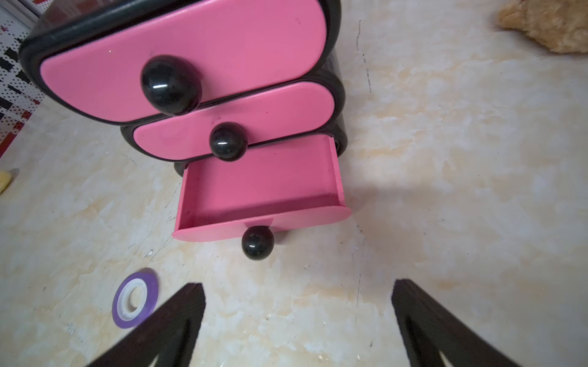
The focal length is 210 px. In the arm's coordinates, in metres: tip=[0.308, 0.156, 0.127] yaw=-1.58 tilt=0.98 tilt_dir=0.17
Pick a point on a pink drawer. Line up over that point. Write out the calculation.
Pink drawer: pixel (278, 189)
Going straight down, the gripper lands at: (327, 298)
Gap right in the picture ≈ -0.046 m
Gap up in the picture ≈ 0.103 m
Picture right, in the arm's axes = (cos(yaw), sin(yaw)) = (cos(-1.58), sin(-1.58)) = (-0.009, -1.000)
Picture up, in the arm's axes = (-sin(yaw), cos(yaw)) = (1.000, -0.009)
Move = gap right × picture right + gap up × picture up = -0.046 × (-0.009, -1.000) + 0.103 × (1.000, -0.009) = (0.103, 0.045) m
Goal = tip + move = (0.308, 0.156) + (0.103, 0.045) = (0.411, 0.201) m
Distance to move = √(0.103² + 0.045²) = 0.112 m
Lined up before moving (within 0.02 m)? 0.112 ≥ 0.02, so no
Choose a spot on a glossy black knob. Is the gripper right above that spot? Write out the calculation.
Glossy black knob: pixel (227, 140)
Going straight down, the gripper lands at: (327, 298)
Gap right in the picture ≈ -0.061 m
Gap up in the picture ≈ 0.104 m
Picture right, in the arm's axes = (cos(yaw), sin(yaw)) = (cos(-1.58), sin(-1.58)) = (-0.009, -1.000)
Picture up, in the arm's axes = (-sin(yaw), cos(yaw)) = (1.000, -0.009)
Move = gap right × picture right + gap up × picture up = -0.061 × (-0.009, -1.000) + 0.104 × (1.000, -0.009) = (0.105, 0.060) m
Goal = tip + move = (0.308, 0.156) + (0.105, 0.060) = (0.413, 0.216) m
Distance to move = √(0.105² + 0.060²) = 0.121 m
Lined up (within 0.02 m)? 0.121 ≥ 0.02, so no
